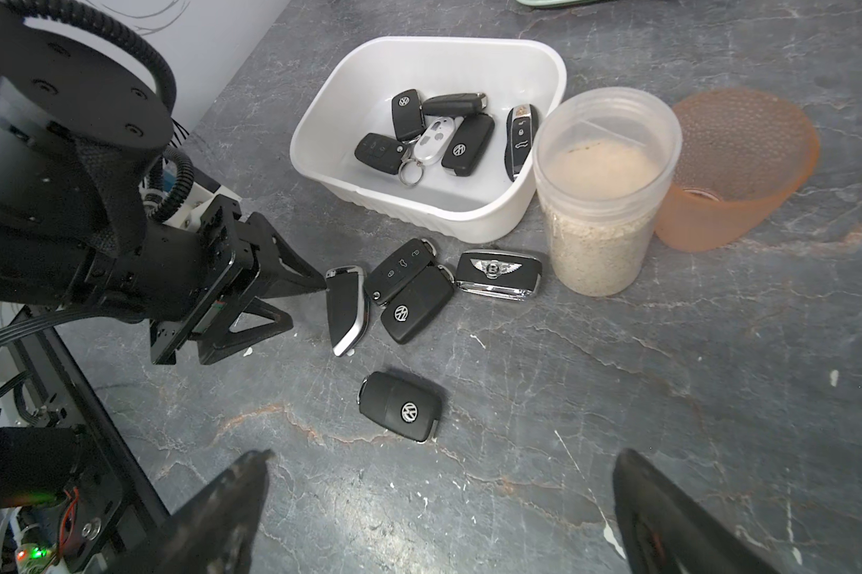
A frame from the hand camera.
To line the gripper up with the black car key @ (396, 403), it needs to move 3.4cm left.
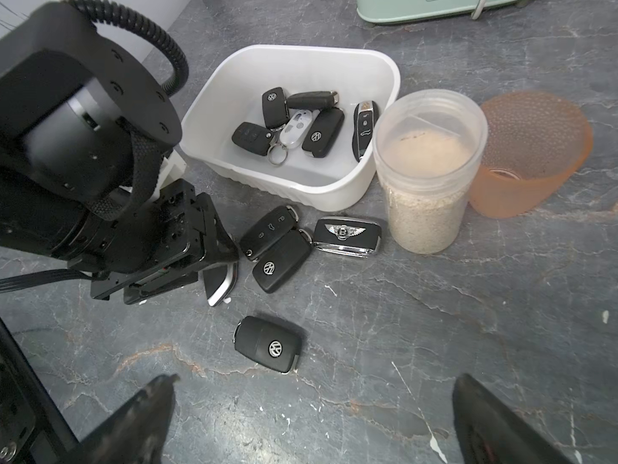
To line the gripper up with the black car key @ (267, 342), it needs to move 4.4cm left.
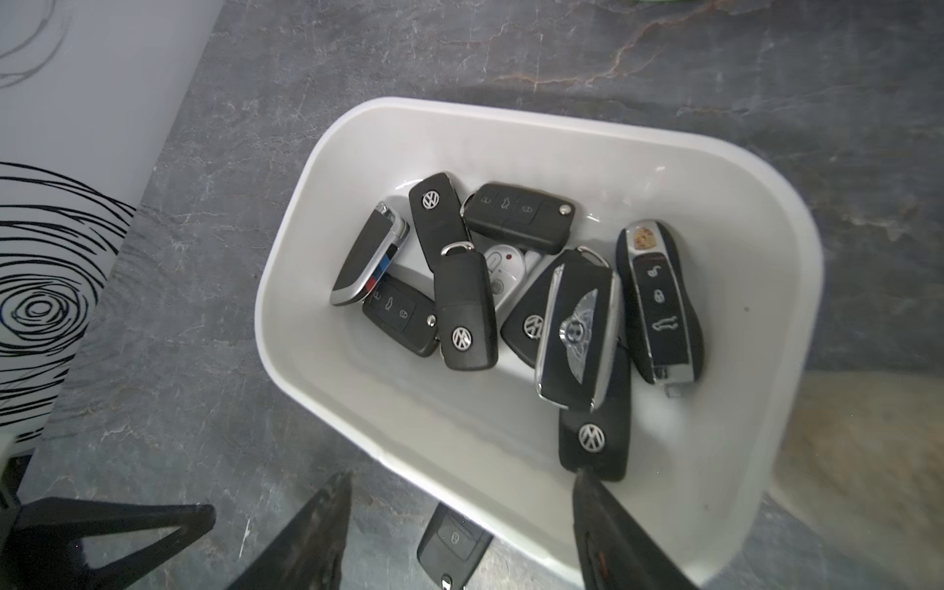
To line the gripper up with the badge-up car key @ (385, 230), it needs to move 5.5cm left.
